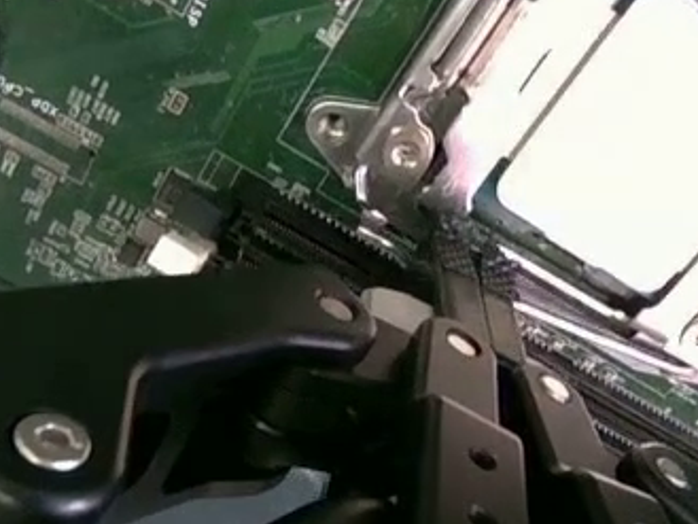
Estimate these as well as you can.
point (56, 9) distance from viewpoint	14.6 centimeters.
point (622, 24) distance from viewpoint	13.3 centimeters.
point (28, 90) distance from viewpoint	15.3 centimeters.
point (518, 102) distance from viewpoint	14.1 centimeters.
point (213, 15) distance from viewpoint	14.5 centimeters.
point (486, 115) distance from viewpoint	14.2 centimeters.
